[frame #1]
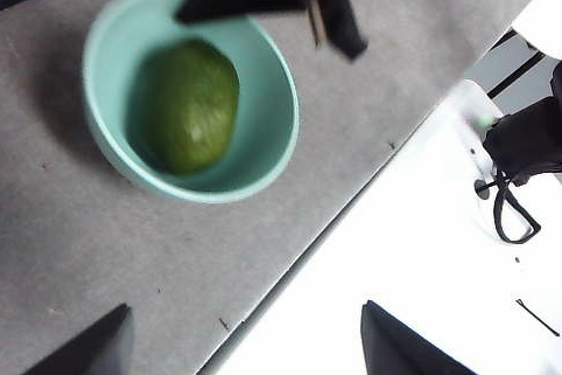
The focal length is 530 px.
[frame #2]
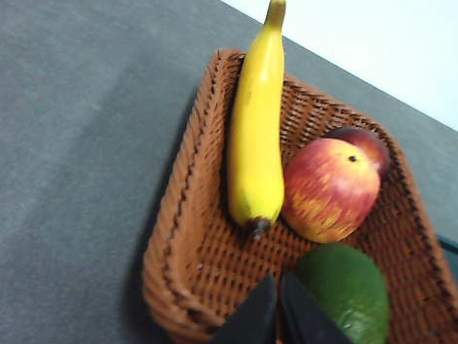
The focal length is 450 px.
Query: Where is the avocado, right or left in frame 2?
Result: Right.
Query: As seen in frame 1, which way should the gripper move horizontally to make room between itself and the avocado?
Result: Right.
